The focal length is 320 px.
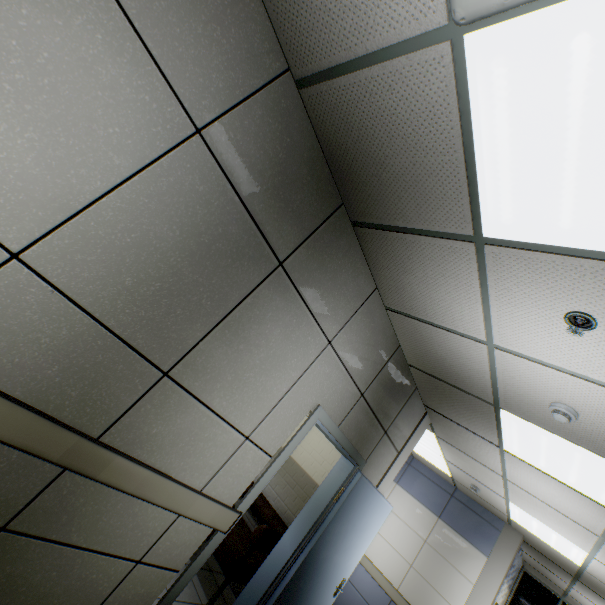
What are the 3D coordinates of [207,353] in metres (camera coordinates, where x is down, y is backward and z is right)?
(0.32, -2.05, -0.60)

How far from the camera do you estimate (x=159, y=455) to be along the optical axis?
2.04 meters

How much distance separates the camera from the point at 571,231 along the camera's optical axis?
4.63ft

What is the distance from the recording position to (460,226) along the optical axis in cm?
181

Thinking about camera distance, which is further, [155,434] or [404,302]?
[404,302]

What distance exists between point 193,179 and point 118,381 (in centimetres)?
116

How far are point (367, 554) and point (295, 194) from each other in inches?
289

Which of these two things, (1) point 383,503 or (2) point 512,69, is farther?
(1) point 383,503

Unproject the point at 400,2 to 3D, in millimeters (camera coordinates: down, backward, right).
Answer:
(-1180, -1238, 386)

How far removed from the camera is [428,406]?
4264 millimetres

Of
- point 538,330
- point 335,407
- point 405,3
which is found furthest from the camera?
point 335,407

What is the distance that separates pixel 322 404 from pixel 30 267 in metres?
2.33

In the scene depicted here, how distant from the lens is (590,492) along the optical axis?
296cm

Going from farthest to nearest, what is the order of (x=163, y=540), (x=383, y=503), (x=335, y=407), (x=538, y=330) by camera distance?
(x=383, y=503) → (x=335, y=407) → (x=163, y=540) → (x=538, y=330)

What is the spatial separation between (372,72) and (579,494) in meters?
4.17

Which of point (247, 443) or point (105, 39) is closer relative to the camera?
point (105, 39)

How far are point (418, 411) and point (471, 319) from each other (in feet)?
8.01

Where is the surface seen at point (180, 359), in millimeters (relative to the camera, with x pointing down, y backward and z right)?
(342, -1946, -734)

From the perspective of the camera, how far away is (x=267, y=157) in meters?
1.93

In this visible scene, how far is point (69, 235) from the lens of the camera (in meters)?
1.44

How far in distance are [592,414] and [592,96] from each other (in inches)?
83.0

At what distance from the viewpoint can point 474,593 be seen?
5.44 m

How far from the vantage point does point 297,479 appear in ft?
15.4
